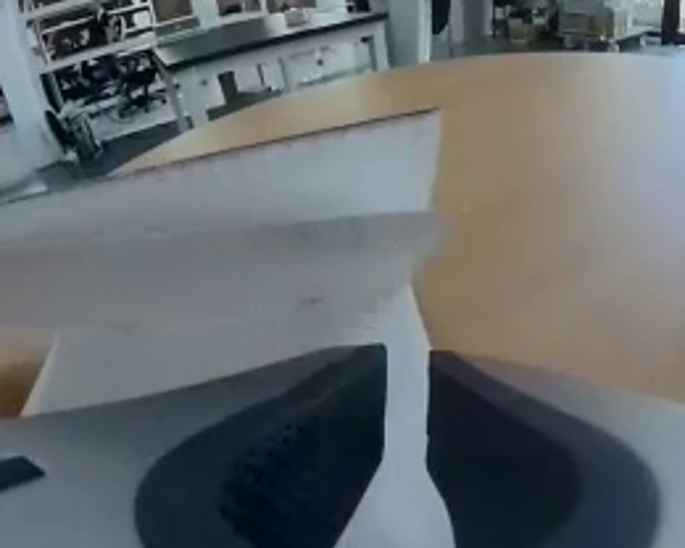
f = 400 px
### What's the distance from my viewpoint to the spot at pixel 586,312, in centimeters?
about 19.4 cm

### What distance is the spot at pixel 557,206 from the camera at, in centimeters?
about 26.0 cm

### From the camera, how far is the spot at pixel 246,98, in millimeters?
about 3388 mm

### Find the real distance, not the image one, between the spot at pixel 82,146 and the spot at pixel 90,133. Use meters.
about 0.117 m

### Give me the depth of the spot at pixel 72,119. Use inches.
about 102.7 in

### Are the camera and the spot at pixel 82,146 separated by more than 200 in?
no

